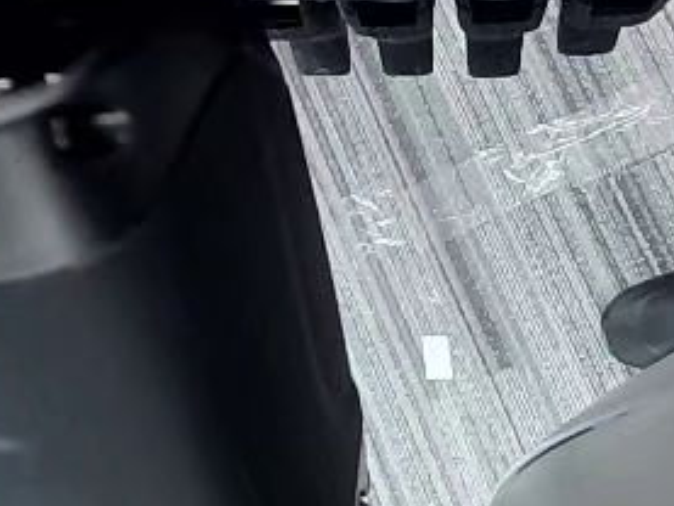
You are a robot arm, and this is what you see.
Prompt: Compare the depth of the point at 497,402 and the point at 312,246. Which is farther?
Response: point at 497,402

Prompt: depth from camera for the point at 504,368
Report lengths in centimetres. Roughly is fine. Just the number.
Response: 65

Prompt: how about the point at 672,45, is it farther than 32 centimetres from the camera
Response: Yes.

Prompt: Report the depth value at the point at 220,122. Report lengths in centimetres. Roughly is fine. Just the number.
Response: 6

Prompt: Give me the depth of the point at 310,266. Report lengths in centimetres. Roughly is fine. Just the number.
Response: 7

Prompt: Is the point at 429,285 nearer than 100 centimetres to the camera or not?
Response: Yes.

